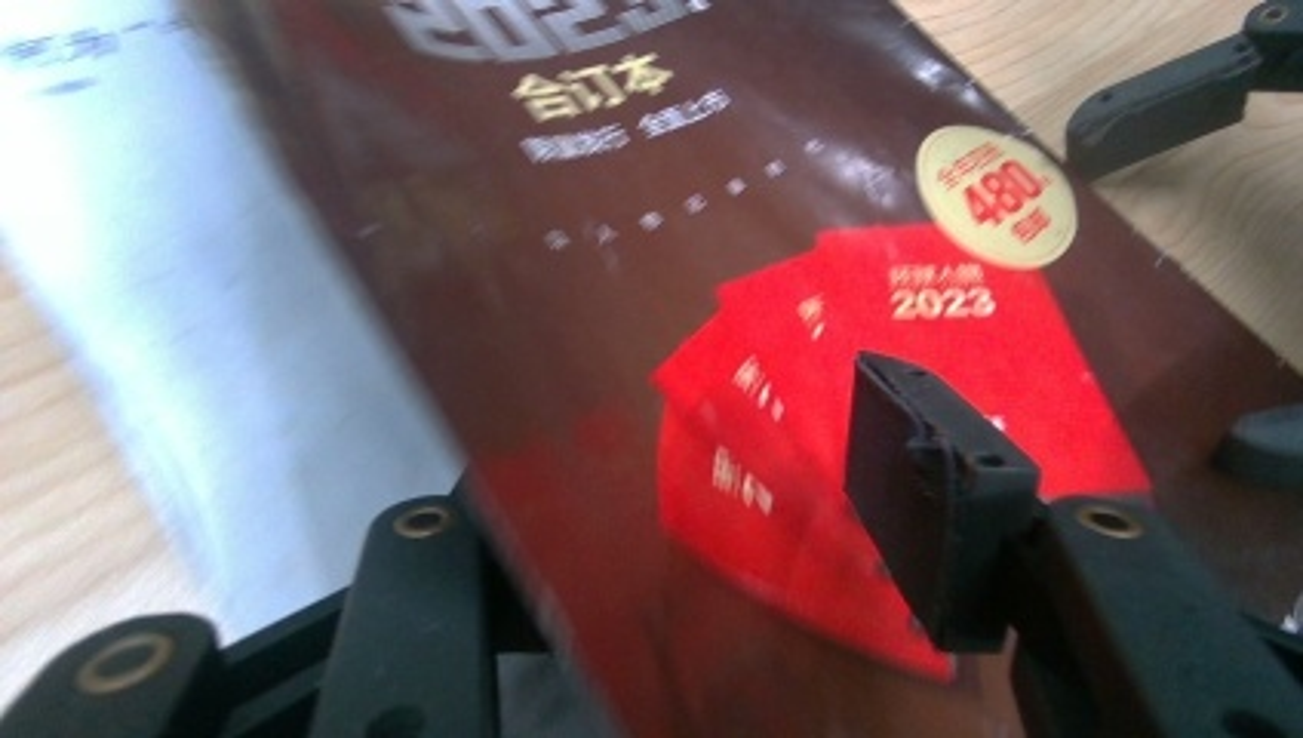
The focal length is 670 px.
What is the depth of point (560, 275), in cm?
12.2
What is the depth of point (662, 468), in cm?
10.1
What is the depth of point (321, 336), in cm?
12.3
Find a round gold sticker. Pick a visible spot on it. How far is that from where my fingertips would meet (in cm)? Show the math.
Where the fingertips would meet: pixel (708, 413), depth ≈ 11.4 cm
Round gold sticker: pixel (994, 186), depth ≈ 16.6 cm
Forward = object depth - fingertip depth = 16.6 - 11.4 = 5.2 cm
Right of the fingertips ≈ 7.6 cm
Down from the fingertips ≈ -5.3 cm
Total distance = √(forward² + right² + down²) = √(5.2² + 7.6² + (-5.3)²) = 10.6 cm
